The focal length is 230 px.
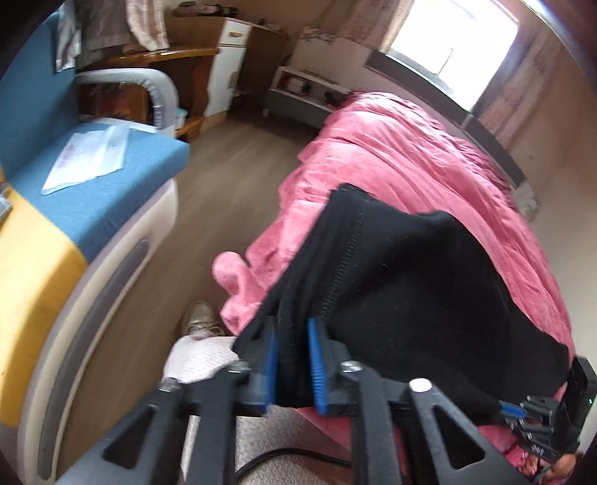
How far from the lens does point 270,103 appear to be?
4.501 ft

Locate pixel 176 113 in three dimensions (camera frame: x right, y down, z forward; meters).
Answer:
(-0.318, -0.401, 0.471)

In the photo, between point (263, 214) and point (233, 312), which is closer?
point (233, 312)

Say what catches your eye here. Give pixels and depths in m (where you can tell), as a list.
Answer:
- pink blanket (410, 164): 0.367 m
- shoe (199, 318): 0.514 m
- white plastic sheet (89, 157)

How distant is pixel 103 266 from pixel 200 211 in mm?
492

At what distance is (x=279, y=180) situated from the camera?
1.067 m

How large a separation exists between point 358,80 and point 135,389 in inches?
83.80

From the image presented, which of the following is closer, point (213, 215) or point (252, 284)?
point (252, 284)

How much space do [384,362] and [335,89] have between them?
1.766 m

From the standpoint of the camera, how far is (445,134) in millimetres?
1073

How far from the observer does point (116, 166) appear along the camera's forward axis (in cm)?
35.9

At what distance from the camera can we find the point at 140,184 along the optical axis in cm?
37.2

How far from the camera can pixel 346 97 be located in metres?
1.327

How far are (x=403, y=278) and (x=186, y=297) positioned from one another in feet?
1.980

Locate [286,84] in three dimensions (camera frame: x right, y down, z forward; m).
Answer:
(-0.049, -1.304, 1.331)

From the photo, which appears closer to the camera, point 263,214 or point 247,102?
point 263,214

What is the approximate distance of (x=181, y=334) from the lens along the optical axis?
51.3 cm

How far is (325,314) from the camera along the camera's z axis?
131mm
